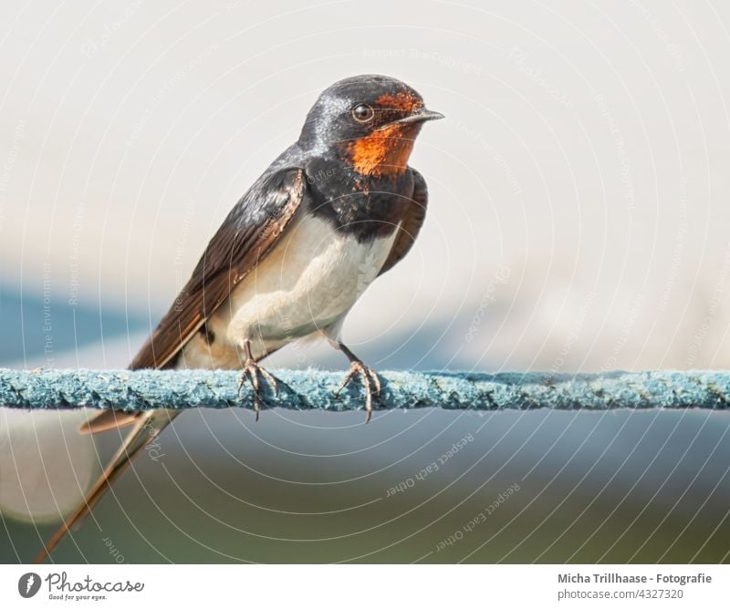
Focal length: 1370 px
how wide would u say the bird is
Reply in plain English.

51 millimetres wide.

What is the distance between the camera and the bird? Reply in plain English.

About 310 millimetres from the camera.

